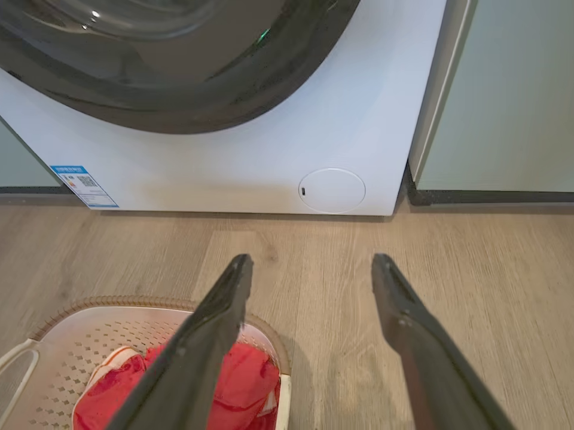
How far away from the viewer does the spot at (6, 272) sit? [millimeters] approx. 593 mm
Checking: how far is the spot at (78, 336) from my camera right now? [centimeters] approx. 36.3 cm
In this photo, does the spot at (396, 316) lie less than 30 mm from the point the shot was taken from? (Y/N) N
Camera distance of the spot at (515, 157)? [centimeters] approx. 41.7 cm
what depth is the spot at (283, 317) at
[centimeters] approx. 47.2 cm
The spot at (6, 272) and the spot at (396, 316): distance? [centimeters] approx. 78.1 cm
